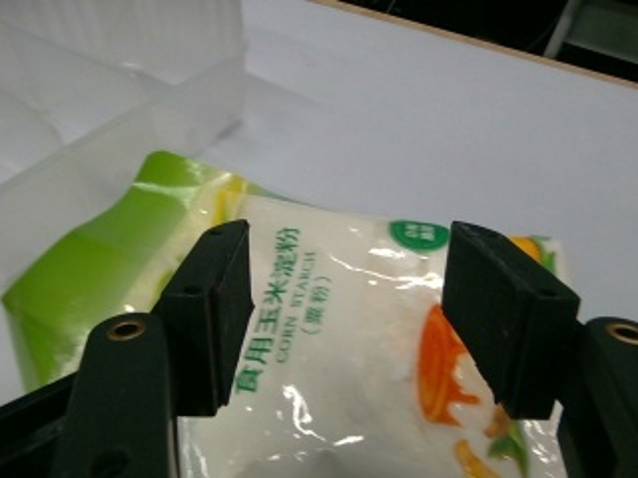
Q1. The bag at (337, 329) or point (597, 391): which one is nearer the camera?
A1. Point (597, 391)

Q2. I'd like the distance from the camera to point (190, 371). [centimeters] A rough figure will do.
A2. 7 cm

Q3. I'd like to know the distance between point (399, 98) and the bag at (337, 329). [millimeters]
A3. 230 mm

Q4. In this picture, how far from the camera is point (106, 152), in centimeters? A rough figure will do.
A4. 21 cm

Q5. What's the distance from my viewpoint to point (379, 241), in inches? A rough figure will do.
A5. 7 in

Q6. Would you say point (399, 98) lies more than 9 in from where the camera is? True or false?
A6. True

